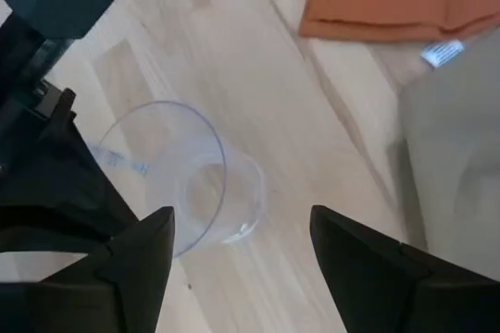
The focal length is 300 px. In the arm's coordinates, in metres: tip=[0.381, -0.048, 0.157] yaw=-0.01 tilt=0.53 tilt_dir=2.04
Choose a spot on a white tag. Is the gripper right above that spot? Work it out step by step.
White tag: pixel (439, 52)
Where the gripper would land: (276, 211)
Offset right in the image ≈ 0.132 m
Offset up in the image ≈ 0.124 m
Image right, in the arm's axes = (cos(yaw), sin(yaw)) = (cos(-0.01), sin(-0.01)) = (1.000, -0.010)
Image up, in the arm's axes = (-sin(yaw), cos(yaw)) = (0.010, 1.000)
Move = offset right * image right + offset up * image up = 0.132 * (1.000, -0.010) + 0.124 * (0.010, 1.000) = (0.133, 0.123) m
Goal = tip + move = (0.381, -0.048) + (0.133, 0.123) = (0.514, 0.075) m
Length of the move = sqrt(0.133^2 + 0.123^2) = 0.181 m
Lined up (within 0.02 m)? 0.181 >= 0.02, so no
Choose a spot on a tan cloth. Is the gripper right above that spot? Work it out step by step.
Tan cloth: pixel (360, 19)
Where the gripper would land: (276, 211)
Offset right in the image ≈ 0.074 m
Offset up in the image ≈ 0.157 m
Image right, in the arm's axes = (cos(yaw), sin(yaw)) = (cos(-0.01), sin(-0.01)) = (1.000, -0.010)
Image up, in the arm's axes = (-sin(yaw), cos(yaw)) = (0.010, 1.000)
Move = offset right * image right + offset up * image up = 0.074 * (1.000, -0.010) + 0.157 * (0.010, 1.000) = (0.076, 0.156) m
Goal = tip + move = (0.381, -0.048) + (0.076, 0.156) = (0.457, 0.108) m
Length of the move = sqrt(0.076^2 + 0.156^2) = 0.174 m
Lined up (within 0.02 m)? 0.174 >= 0.02, so no
